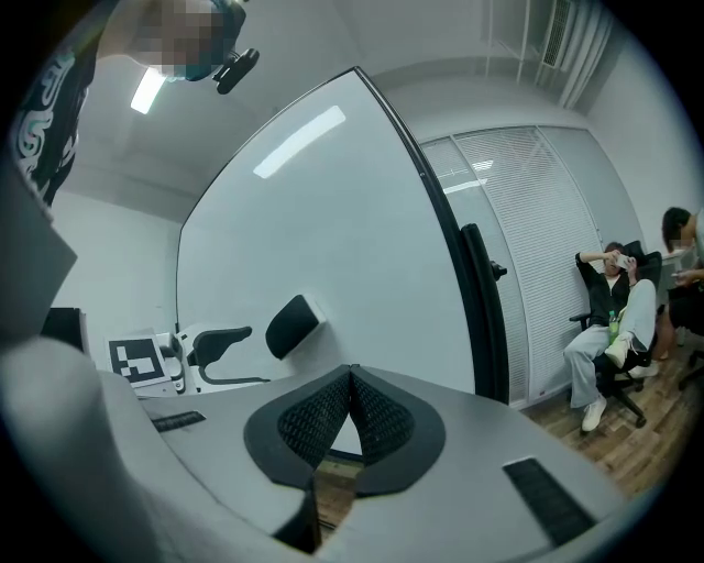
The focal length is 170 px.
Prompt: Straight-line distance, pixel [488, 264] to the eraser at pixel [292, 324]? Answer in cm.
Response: 25.7 cm.

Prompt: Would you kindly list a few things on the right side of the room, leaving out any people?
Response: Office chairs, green bottle, blinds, wood-look floor

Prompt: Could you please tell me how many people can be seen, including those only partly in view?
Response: Three people

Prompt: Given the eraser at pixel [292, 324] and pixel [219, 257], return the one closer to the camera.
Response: The eraser at pixel [292, 324].

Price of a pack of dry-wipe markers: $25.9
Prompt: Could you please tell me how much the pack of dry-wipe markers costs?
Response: The pack of dry-wipe markers costs $25.9.

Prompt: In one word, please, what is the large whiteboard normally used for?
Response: Writing

